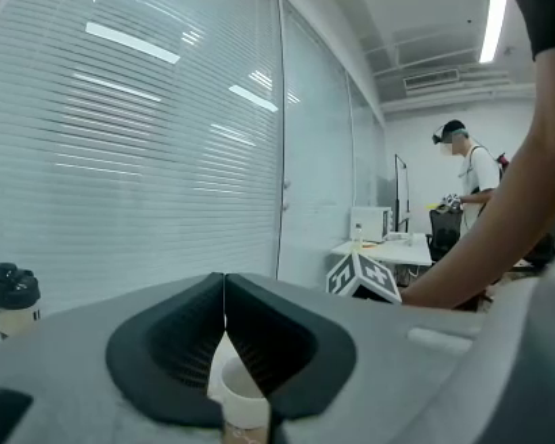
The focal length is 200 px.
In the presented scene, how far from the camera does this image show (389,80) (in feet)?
9.549

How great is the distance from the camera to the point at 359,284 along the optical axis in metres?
0.228

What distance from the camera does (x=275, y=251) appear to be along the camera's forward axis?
920mm

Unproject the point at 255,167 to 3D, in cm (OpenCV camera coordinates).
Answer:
(-8.0, -20.5, 75.0)

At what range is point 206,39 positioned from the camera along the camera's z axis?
0.485m

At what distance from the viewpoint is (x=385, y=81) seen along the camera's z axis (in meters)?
2.951

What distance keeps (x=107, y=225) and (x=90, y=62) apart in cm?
39.9

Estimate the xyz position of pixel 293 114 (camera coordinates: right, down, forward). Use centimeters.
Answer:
(9.4, -51.4, 91.6)

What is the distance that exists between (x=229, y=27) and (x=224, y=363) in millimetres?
1058

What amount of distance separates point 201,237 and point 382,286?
0.501 m

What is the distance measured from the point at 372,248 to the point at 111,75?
5.650ft

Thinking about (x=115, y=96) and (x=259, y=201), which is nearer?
(x=115, y=96)

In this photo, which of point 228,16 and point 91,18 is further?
point 228,16

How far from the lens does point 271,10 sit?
2.429 ft

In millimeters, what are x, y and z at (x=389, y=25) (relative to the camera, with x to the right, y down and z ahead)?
(1613, -2322, 1809)

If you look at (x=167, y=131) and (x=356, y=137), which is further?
(x=356, y=137)

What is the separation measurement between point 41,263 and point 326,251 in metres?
1.390

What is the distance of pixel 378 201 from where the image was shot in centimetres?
282.3

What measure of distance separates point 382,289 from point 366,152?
2.263 m

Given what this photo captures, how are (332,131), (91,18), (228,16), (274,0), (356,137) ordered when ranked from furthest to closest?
1. (356,137)
2. (332,131)
3. (274,0)
4. (228,16)
5. (91,18)

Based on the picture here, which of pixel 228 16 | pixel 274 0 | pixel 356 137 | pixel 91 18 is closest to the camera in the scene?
pixel 91 18

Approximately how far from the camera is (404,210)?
2867mm

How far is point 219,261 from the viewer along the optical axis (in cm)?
66.9
